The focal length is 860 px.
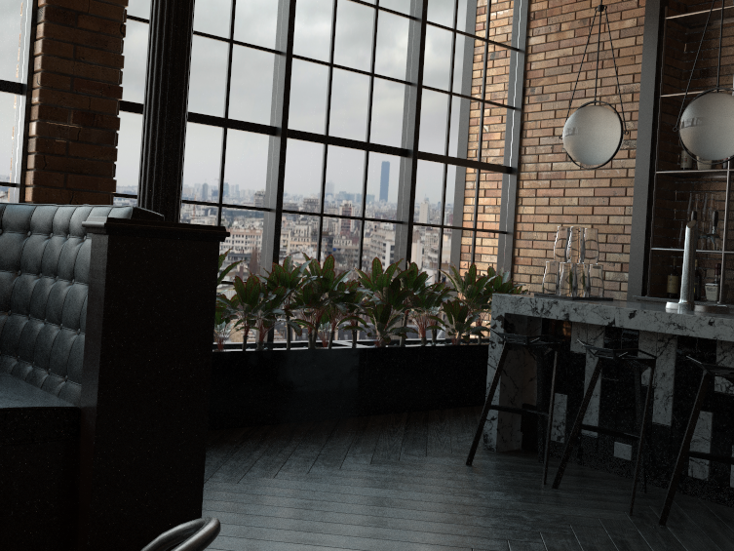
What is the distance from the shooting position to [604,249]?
674 cm

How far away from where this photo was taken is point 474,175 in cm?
716

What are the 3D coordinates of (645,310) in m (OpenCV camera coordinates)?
(1.37, 0.17, 4.29)

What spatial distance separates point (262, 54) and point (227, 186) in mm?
937

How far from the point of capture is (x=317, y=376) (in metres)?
5.50

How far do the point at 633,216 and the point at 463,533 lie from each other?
3763 millimetres

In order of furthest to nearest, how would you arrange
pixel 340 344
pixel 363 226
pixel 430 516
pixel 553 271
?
1. pixel 363 226
2. pixel 340 344
3. pixel 553 271
4. pixel 430 516

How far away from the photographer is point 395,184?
660 centimetres

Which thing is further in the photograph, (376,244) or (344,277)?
(376,244)

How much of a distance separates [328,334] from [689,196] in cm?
283

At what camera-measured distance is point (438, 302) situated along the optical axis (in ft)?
21.4

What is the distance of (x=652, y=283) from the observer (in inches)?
260

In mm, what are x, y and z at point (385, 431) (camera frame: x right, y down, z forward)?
(113, 956, 5352)

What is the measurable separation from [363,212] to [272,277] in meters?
1.23

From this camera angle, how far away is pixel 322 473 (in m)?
4.26

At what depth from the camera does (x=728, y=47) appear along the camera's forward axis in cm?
644

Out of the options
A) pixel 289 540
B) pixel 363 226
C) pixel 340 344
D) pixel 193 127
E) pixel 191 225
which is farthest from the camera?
pixel 363 226

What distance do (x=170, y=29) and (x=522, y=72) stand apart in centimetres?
418

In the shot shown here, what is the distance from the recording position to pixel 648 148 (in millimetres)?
6461

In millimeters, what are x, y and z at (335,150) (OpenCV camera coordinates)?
(-225, -901, 6208)

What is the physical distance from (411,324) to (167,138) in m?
3.33

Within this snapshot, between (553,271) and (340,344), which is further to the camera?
(340,344)
